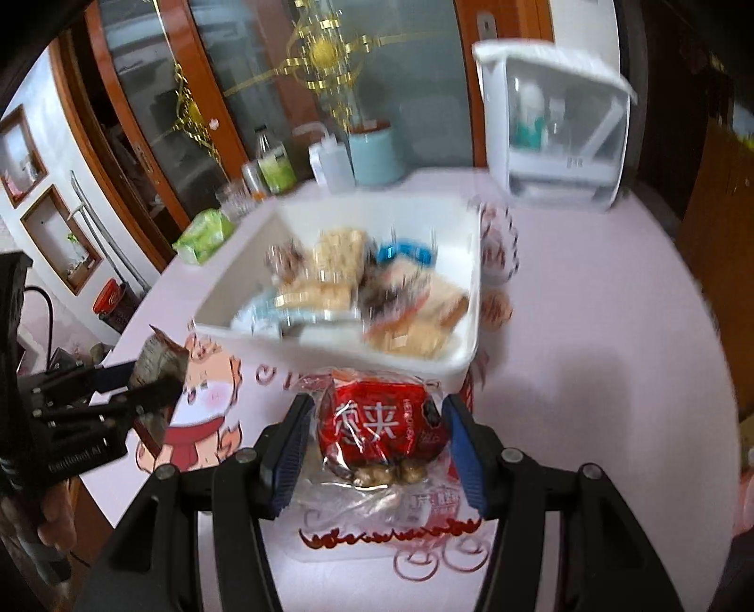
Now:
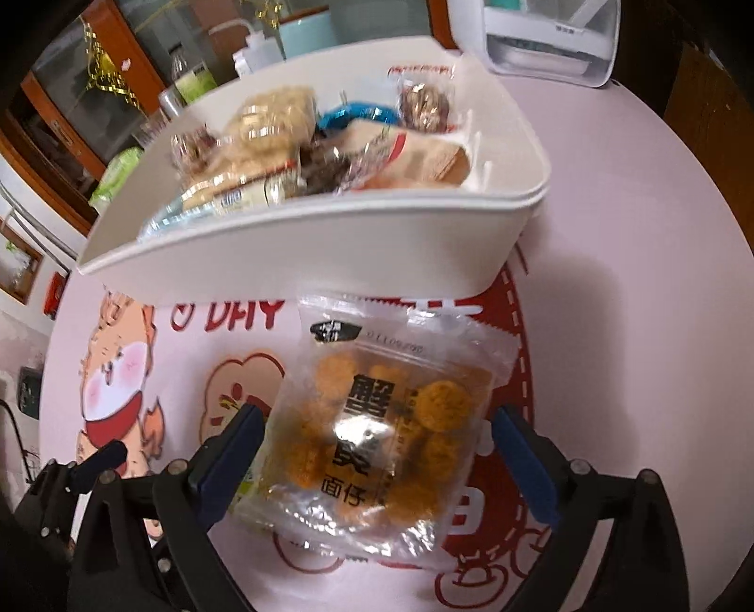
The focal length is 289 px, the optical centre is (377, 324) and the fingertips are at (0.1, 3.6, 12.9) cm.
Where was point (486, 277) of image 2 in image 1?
[453, 389]
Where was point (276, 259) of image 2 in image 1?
[341, 364]
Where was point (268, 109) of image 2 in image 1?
[339, 251]
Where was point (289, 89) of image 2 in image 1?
[351, 233]
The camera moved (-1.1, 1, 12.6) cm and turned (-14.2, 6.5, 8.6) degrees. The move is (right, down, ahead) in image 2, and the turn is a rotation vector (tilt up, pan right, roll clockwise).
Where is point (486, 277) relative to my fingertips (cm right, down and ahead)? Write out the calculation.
Match in image 1: (453, 389)
Lens distortion: small
Corrected for the turn = (453, 389) rotated by (14.2, -6.5, -8.6) degrees = (421, 307)
Disparity in x = 421 - 486 = -65 px
Pixels from centre = 421 - 377 = 44 px
Depth = (focal length * move right - pixels from centre * move ahead) / disparity = (289 * (-1.1) - 44 * 12.6) / (-65) = (-317.9 - 554.4) / (-65) = -872.3 / (-65) = 13.4 cm
Right of the camera: about 5.3 cm
Down from the camera: about -2.3 cm
From the fingertips = (right, down, depth) - fingertips = (5.3, -2.3, 13.4) - (0.1, 3.6, 12.9) = (5.2, -5.9, 0.5) cm
Between the fingers? no
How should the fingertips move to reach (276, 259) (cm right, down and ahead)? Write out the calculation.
Match in image 1: (341, 364)
Lens distortion: too large to triangulate
Depth: about 12.1 cm
Right of the camera: about -4.5 cm
Down from the camera: about -2.9 cm
From the fingertips = (right, down, depth) - fingertips = (-4.5, -2.9, 12.1) - (0.1, 3.6, 12.9) = (-4.6, -6.5, -0.8) cm
Between the fingers? no
